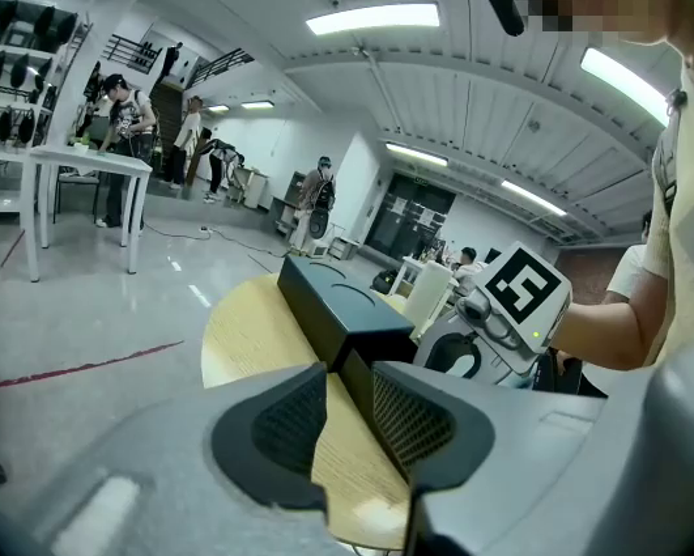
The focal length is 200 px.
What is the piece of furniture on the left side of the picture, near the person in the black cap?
It is a white table with tall legs.

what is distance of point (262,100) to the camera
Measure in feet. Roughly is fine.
11

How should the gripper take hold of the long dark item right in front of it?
Squeeze gently across its narrow sides.

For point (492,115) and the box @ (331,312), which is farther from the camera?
point (492,115)

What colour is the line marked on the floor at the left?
The line on the floor is red.

